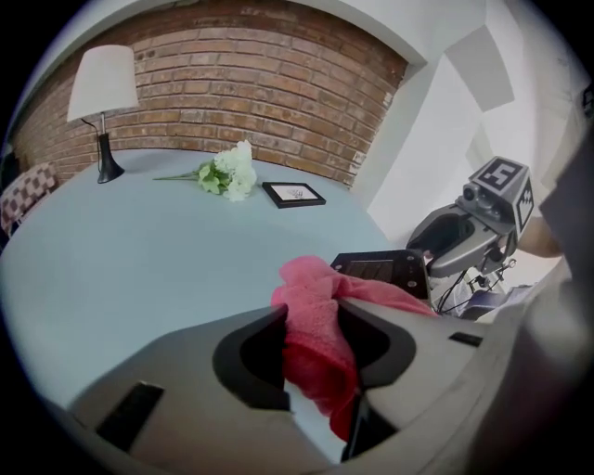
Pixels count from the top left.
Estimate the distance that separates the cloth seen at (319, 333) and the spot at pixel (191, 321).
13.2 cm
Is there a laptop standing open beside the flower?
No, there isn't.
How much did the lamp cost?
The photo doesn't show what the lamp cost, so I can't tell.
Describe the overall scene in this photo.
A gripper holds a bunched-up pinkish-red cloth over a pale blue table. A lamp, a white flower with green leaves and a dark-framed picture are on the table, with a brick wall behind them. Another gripper with black-and-white square markers is visible on the right.
